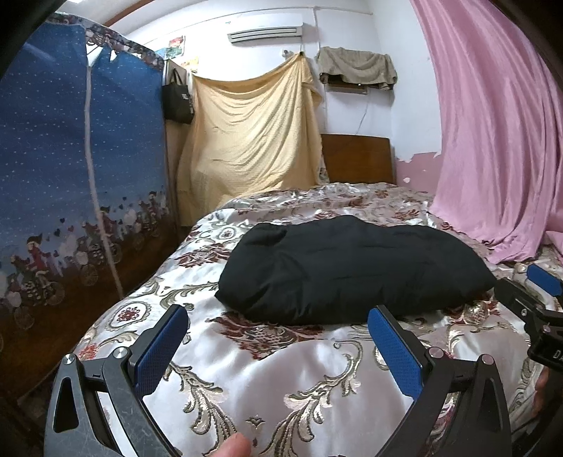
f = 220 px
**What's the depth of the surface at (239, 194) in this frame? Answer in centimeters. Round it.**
roughly 146 cm

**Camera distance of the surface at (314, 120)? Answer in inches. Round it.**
roughly 68 in

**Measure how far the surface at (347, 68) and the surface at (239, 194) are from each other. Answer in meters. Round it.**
roughly 1.63 m

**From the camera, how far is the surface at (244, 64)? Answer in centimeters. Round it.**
roughly 161 cm

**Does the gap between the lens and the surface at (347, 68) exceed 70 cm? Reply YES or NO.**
YES

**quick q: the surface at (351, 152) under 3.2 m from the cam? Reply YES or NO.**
YES

